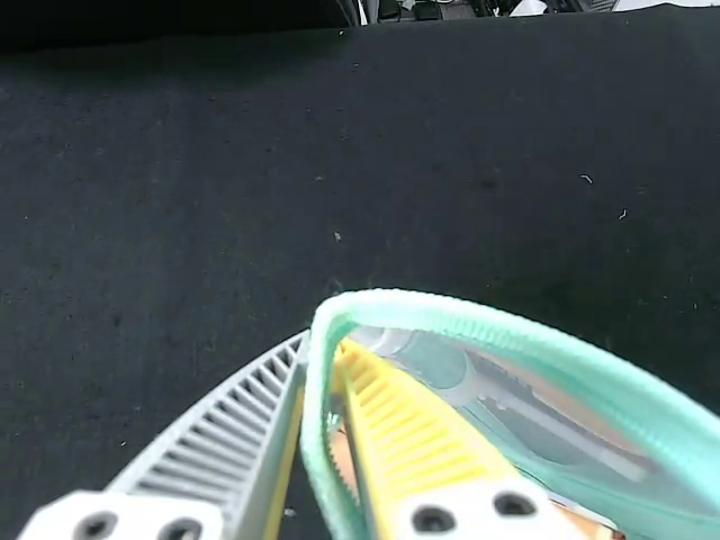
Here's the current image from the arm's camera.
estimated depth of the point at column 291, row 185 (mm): 289
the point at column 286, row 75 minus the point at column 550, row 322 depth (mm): 40
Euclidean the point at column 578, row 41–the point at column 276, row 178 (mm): 202
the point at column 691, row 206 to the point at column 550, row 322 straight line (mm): 106
